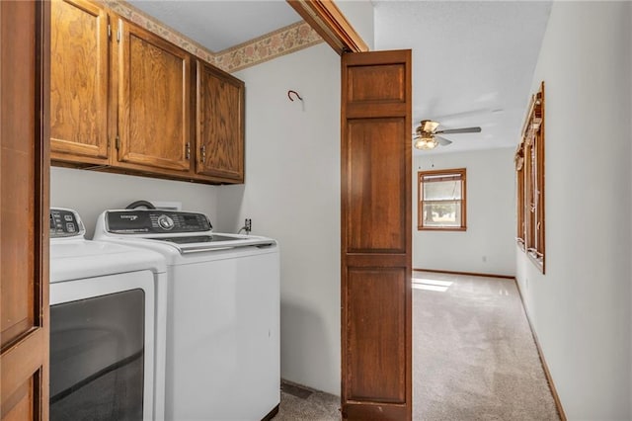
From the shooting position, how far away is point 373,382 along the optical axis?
1.84m

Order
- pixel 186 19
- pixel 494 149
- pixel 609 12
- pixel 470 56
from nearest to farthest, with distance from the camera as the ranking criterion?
pixel 609 12, pixel 186 19, pixel 470 56, pixel 494 149

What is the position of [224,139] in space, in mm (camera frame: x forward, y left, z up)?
(2297, 655, 506)

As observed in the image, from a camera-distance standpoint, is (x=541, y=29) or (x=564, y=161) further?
(x=541, y=29)

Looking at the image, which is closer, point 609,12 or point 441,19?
point 609,12

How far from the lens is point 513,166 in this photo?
6.02 meters

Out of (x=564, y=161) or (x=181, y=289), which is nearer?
(x=181, y=289)

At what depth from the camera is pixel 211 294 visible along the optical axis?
1460 mm

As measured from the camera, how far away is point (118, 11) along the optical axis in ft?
6.73

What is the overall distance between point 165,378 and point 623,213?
1.77m

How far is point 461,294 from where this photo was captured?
4.70m

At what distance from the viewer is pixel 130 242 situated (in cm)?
152

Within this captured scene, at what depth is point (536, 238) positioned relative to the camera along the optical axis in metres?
2.90

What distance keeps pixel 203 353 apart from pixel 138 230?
2.75 ft

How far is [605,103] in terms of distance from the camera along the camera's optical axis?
48.0 inches

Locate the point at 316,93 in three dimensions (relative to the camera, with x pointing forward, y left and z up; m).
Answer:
(2.13, 0.00, 0.78)

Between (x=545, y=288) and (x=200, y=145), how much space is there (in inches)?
110

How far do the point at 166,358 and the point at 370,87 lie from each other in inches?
65.7

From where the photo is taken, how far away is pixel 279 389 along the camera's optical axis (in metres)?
1.99

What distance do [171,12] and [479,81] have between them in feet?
9.15

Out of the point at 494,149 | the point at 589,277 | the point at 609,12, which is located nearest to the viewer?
the point at 609,12

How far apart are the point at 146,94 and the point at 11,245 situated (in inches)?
65.4

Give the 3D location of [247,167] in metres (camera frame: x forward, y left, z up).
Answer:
(2.46, 0.53, 0.33)
